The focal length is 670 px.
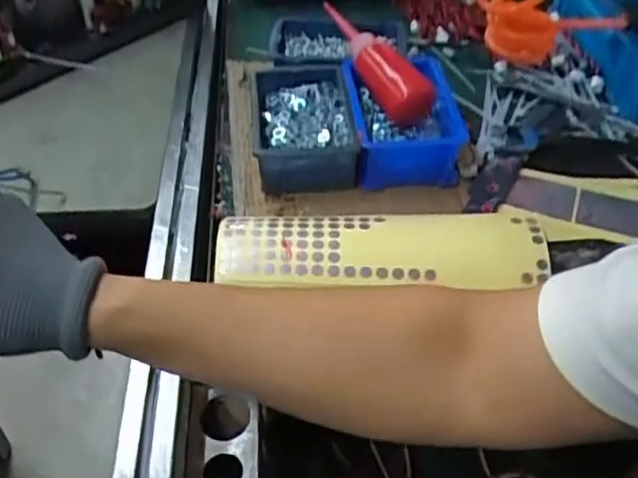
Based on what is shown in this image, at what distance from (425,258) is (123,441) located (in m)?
0.305

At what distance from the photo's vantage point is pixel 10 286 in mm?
316

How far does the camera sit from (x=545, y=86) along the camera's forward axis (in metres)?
0.792

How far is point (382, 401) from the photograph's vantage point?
35.0cm

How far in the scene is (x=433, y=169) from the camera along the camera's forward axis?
0.611 meters

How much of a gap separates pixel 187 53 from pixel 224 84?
0.333ft

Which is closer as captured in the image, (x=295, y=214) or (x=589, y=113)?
(x=295, y=214)

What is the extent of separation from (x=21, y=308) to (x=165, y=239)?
11.62 inches

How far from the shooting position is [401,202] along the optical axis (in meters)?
0.621

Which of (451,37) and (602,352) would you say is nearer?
(602,352)

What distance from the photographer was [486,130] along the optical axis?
2.387 feet

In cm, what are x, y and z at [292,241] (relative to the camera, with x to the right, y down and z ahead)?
(-2.2, 0.2, 55.1)

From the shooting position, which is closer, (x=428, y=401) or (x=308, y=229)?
(x=428, y=401)

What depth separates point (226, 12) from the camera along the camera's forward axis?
856 millimetres

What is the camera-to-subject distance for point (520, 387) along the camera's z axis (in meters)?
0.338

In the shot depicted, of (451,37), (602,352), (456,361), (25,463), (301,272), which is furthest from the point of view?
(451,37)

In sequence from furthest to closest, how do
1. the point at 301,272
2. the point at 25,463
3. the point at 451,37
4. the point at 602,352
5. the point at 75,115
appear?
the point at 451,37, the point at 75,115, the point at 301,272, the point at 25,463, the point at 602,352

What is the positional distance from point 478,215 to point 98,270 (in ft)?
1.174

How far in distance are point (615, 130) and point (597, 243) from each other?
0.188 meters

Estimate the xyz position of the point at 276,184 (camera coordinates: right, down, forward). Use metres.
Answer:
(-0.039, -0.050, 0.605)

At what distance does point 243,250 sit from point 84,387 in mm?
160

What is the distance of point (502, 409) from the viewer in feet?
1.113

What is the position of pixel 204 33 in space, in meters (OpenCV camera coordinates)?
(-0.151, -0.270, 0.872)
